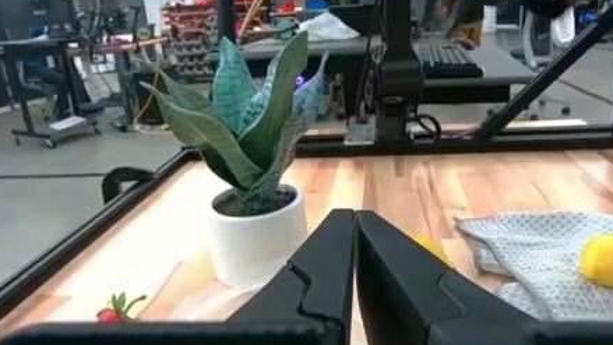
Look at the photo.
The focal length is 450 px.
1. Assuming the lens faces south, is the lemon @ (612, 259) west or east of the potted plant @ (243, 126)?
West
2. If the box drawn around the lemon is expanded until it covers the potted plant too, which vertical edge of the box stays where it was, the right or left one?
Right
